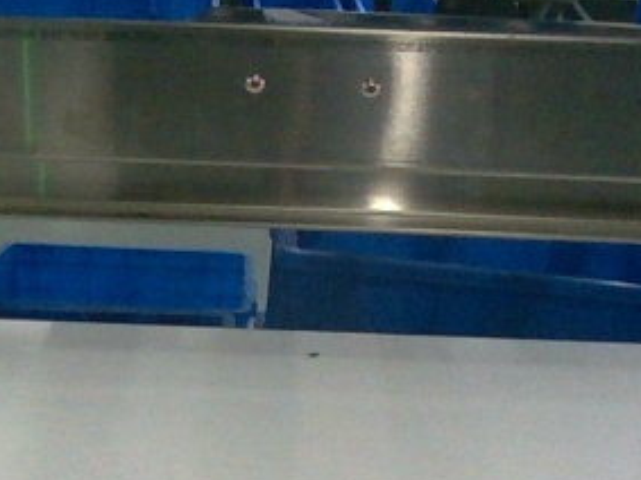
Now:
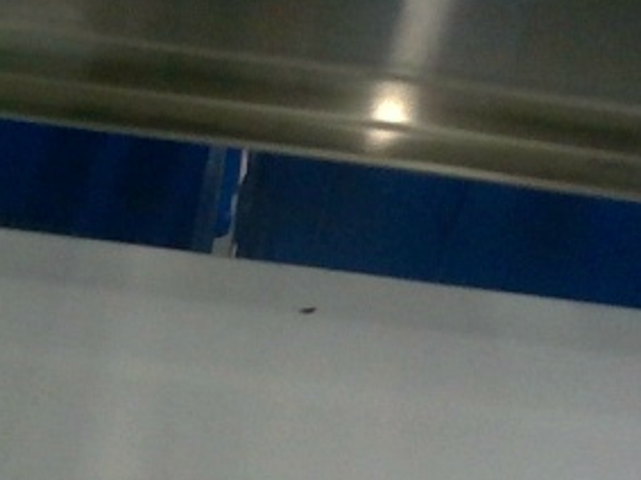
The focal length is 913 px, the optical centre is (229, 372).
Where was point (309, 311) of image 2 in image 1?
[314, 355]
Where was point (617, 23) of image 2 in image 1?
[490, 121]
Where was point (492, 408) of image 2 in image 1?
[457, 404]
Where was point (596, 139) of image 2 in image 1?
[495, 201]
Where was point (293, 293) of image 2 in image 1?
[301, 345]
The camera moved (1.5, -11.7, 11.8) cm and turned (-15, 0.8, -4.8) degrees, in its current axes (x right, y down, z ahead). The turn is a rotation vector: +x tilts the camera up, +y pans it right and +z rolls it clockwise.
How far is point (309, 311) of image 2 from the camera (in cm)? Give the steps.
In image 1: (314, 355)
Lens distortion: small
With the camera's turn undone = (314, 355) rotated by (15, -0.8, 4.8) degrees = (316, 117)
Disparity in y = 117 - 311 = -194 px
Pixels from centre = 117 - 372 = -255 px
Depth = (focal length * move down - pixels from centre * move ahead) / disparity = (913 * (-11.7) - (-255) * 11.8) / (-194) = (-10682.1 - (-3009)) / (-194) = -7673.1 / (-194) = 39.6 cm
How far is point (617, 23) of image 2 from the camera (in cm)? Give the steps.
In image 1: (490, 121)
Lens distortion: small
With the camera's turn undone = (490, 121) rotated by (15, -0.8, 4.8) degrees = (538, -135)
Disparity in y = -135 - 23 = -158 px
Pixels from centre = -135 - 372 = -507 px
Depth = (focal length * move down - pixels from centre * move ahead) / disparity = (913 * (-11.7) - (-507) * 11.8) / (-158) = (-10682.1 - (-5982.6)) / (-158) = -4699.5 / (-158) = 29.7 cm
